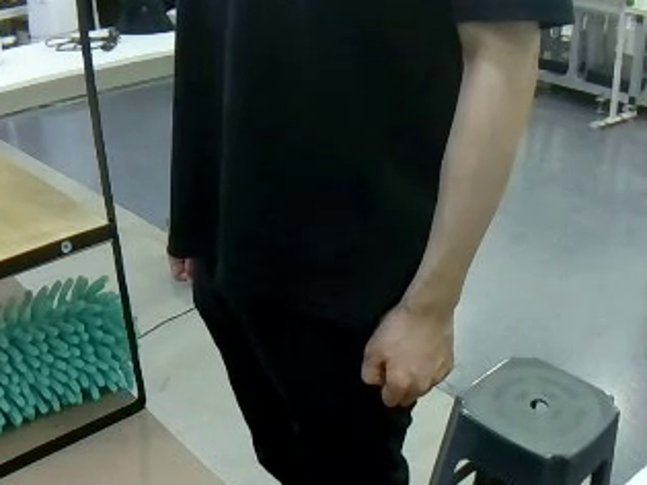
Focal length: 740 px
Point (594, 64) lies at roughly 481.1 centimeters from the camera.
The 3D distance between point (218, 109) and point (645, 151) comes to 383.4 centimeters.
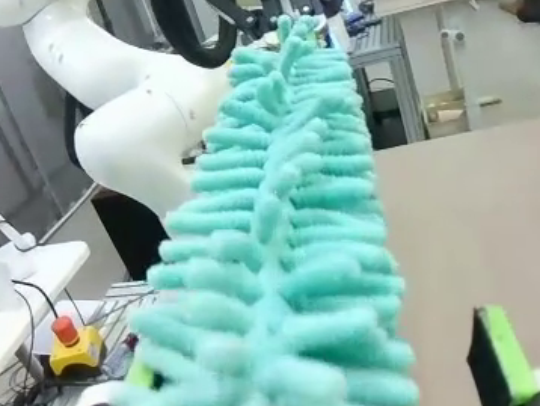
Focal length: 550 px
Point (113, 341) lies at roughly 90.6 centimeters from the camera.
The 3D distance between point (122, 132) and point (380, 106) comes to 213.4 centimeters.
